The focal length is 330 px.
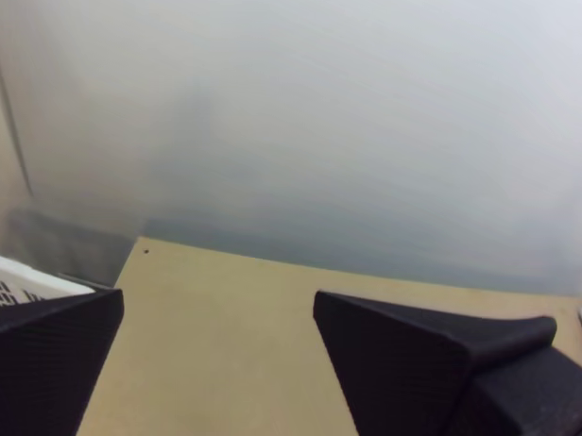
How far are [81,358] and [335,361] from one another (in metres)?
0.07

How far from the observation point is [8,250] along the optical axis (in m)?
0.78

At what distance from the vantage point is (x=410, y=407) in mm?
62

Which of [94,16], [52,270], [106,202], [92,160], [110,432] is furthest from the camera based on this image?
[52,270]

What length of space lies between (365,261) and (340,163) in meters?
0.24

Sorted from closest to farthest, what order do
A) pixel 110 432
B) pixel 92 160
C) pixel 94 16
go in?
pixel 110 432 → pixel 94 16 → pixel 92 160

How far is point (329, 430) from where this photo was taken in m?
0.32

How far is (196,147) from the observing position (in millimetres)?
514

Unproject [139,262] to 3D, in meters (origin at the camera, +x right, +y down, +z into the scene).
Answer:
(-0.222, 0.068, 0.442)

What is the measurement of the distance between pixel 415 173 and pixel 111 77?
1.728 feet

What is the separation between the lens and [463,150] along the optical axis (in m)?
0.49

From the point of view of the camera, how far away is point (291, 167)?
1.749ft

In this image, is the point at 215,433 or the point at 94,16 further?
the point at 94,16

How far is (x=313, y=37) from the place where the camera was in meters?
0.40

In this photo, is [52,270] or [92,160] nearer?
[92,160]

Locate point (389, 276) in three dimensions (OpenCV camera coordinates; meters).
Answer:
(0.221, 0.125, 0.690)

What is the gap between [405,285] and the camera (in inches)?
20.11

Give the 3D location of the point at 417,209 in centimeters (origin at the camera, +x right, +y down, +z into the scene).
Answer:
(23.7, -1.6, 57.6)

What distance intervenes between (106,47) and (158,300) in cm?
39.5

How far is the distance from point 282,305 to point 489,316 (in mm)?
382

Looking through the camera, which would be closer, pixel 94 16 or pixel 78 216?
pixel 94 16

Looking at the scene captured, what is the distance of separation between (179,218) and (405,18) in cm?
53.4

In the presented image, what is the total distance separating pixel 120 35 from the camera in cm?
38.3
